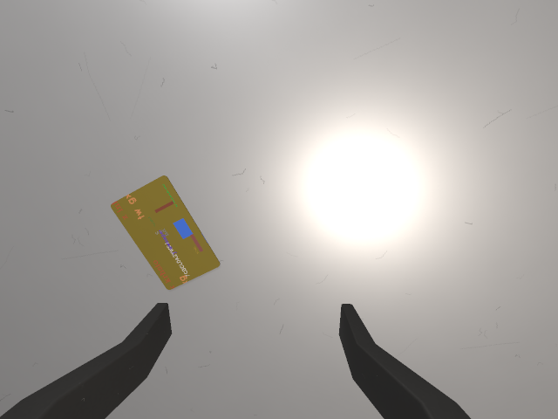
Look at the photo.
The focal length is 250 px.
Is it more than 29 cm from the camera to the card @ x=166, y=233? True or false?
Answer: false
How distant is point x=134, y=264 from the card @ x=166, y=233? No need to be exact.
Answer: Just about 4 cm.
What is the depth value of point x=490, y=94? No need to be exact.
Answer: The depth is 17 cm.
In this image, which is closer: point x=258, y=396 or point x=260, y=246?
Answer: It looks like point x=260, y=246 is nearer.
